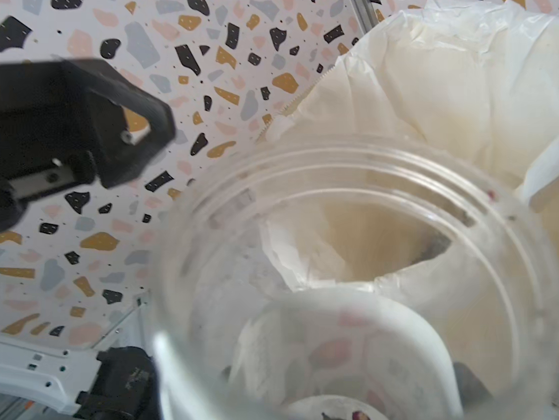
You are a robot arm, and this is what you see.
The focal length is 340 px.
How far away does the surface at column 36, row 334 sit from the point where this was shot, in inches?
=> 32.1 in, roughly.
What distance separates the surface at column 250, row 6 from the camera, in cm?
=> Somewhere near 69.2 cm.
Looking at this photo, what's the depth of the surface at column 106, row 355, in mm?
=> Roughly 522 mm from the viewpoint.
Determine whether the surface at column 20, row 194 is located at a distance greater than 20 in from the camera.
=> no
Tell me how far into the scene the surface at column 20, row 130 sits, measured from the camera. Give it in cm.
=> Looks like 19.0 cm.
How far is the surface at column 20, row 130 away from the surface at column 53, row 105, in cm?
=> Just about 1.9 cm.
